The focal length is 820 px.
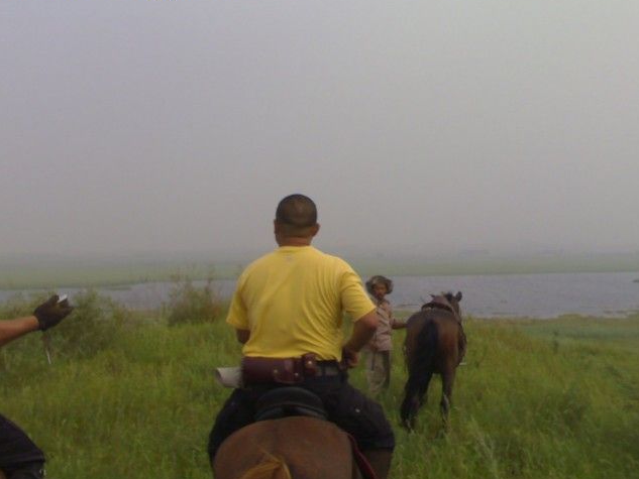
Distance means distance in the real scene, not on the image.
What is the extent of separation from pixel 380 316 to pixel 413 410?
1305 mm

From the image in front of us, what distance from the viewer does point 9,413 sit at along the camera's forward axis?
8.10 meters

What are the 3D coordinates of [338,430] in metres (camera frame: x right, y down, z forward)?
(0.09, 0.91, 3.91)

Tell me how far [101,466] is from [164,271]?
1256 centimetres

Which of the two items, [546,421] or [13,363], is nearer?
[546,421]

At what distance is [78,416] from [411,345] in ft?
11.3

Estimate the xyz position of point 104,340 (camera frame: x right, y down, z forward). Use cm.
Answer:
(-330, 155, 1250)

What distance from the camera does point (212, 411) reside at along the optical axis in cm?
825

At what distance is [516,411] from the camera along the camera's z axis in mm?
8201

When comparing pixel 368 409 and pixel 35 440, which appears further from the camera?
pixel 35 440

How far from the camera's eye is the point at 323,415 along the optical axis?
4.03m

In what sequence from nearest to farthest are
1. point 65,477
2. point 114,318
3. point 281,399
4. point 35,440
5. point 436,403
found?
point 281,399
point 65,477
point 35,440
point 436,403
point 114,318

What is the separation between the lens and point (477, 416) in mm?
8092

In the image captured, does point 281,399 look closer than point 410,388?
Yes

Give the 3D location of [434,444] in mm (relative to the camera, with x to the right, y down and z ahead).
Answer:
(1027, 1832, 7364)

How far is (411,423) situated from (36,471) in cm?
469

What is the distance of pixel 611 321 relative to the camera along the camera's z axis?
22860 mm

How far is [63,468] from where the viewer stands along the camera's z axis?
6.17m

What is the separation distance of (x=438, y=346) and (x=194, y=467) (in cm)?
288

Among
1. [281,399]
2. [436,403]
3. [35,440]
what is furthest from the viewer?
[436,403]

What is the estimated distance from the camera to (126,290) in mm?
18383

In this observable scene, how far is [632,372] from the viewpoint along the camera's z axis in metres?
10.2

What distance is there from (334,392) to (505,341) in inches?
405
